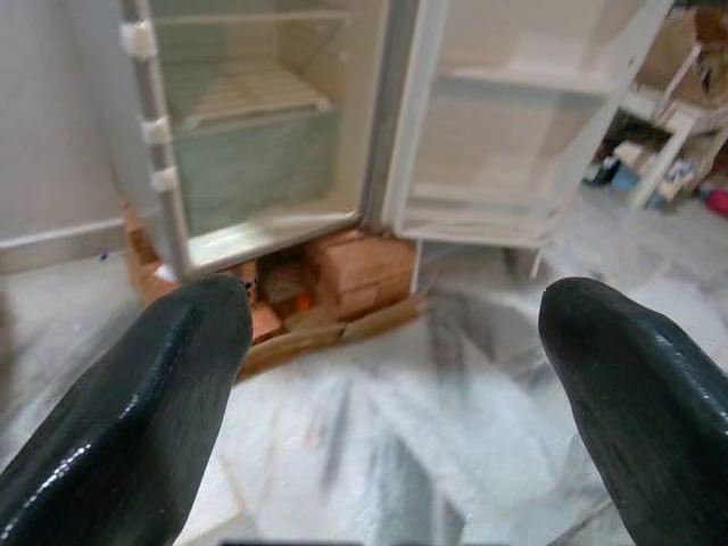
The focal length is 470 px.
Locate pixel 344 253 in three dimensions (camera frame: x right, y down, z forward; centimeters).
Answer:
(-4.4, -4.1, 98.3)

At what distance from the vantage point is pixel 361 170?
36.72 inches

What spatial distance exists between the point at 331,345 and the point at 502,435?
1.312 feet

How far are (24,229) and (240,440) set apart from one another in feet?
2.270

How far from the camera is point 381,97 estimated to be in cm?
83.3

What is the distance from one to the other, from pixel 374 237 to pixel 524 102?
1.335 ft

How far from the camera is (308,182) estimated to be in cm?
97.9

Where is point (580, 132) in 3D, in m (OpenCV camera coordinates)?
(0.402, -0.261, 0.851)

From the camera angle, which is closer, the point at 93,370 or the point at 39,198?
the point at 93,370

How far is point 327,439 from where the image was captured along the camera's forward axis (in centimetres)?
86.7

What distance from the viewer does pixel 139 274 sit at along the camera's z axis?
1002mm

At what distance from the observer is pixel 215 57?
0.942 metres

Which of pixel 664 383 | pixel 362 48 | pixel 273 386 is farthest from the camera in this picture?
pixel 273 386

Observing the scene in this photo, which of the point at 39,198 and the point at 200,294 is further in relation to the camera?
the point at 39,198

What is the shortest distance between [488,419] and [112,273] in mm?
927

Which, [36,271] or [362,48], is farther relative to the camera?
[36,271]

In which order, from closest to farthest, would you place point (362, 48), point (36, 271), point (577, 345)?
1. point (577, 345)
2. point (362, 48)
3. point (36, 271)

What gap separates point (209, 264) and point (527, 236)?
2.071 feet

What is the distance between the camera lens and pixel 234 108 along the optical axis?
807mm

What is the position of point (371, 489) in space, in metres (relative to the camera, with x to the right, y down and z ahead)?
(0.012, 0.384, 0.812)

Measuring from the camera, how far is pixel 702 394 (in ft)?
0.193

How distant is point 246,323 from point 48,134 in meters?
1.085

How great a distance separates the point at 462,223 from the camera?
3.024 ft
